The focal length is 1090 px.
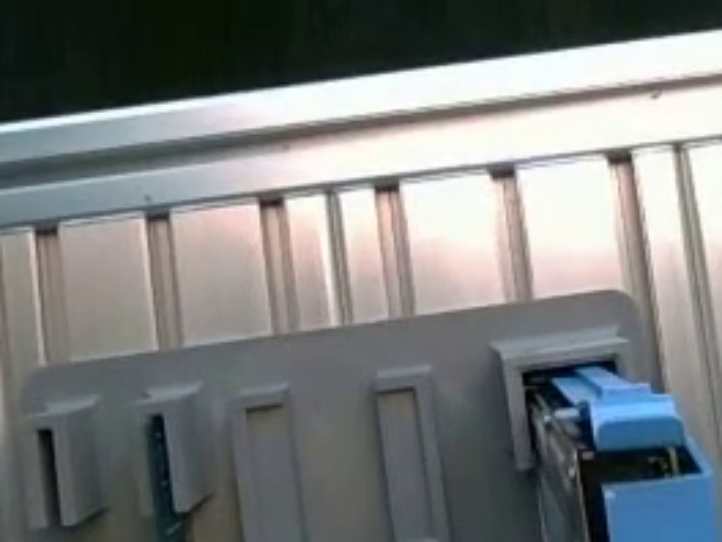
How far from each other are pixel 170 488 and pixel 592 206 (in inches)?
6.37

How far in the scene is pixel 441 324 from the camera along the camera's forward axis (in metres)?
0.354

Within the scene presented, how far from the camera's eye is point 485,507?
35.0 centimetres

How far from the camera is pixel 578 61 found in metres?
0.357

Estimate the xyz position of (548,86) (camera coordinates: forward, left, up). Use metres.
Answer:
(0.358, -0.063, 0.062)

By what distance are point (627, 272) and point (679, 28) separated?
80.0 cm

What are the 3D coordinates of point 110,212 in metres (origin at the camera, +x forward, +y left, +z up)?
(0.372, 0.084, 0.020)

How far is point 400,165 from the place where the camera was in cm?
36.3

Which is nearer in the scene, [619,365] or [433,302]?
[619,365]

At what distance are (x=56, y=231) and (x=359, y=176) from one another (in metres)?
0.106

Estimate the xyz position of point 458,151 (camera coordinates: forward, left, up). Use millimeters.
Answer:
(361, -33, 40)

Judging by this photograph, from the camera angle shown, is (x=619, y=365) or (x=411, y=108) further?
(x=411, y=108)

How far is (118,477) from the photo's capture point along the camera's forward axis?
1.189 ft

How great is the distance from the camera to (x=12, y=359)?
373 millimetres

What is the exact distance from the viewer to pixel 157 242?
37.3cm

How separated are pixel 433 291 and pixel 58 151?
0.446 feet

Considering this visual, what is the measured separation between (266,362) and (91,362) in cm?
5.9

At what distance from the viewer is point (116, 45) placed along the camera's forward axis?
1153 mm

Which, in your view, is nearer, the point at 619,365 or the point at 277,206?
the point at 619,365

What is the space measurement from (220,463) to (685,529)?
18.8cm

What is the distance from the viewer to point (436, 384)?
1.155ft
